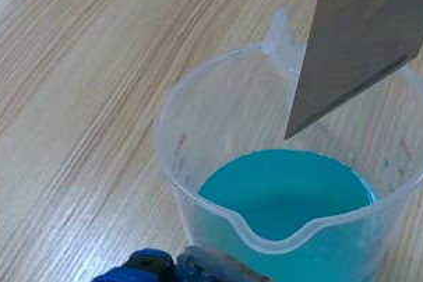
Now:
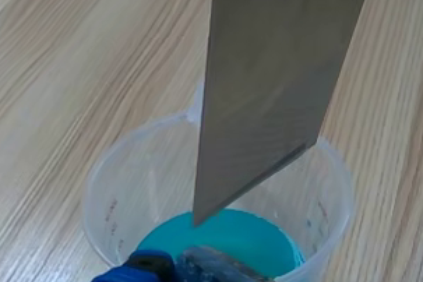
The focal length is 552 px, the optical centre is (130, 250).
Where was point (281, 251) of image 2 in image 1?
[352, 193]
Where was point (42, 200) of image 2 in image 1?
[101, 142]
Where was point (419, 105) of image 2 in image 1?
out of view
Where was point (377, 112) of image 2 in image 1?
out of view
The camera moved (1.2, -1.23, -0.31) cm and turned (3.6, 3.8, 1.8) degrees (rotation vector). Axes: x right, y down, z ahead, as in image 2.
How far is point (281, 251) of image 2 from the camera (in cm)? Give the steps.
In image 1: (352, 193)
Lens distortion: small
Corrected for the turn = (352, 193) rotated by (-3.6, -3.8, -1.8) degrees = (308, 223)
Disparity in y = 223 - 251 = -28 px
Pixels from centre = 223 - 250 = -27 px
Depth = (focal length * move down - pixels from centre * move ahead) / disparity = (552 * (-1.23) - (-27) * (-0.31)) / (-28) = (-678.96 - 8.37) / (-28) = -687.33 / (-28) = 24.5 cm
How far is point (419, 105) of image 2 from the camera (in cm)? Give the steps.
In image 1: out of view, so can't triangulate
Depth by eye: about 32.9 cm
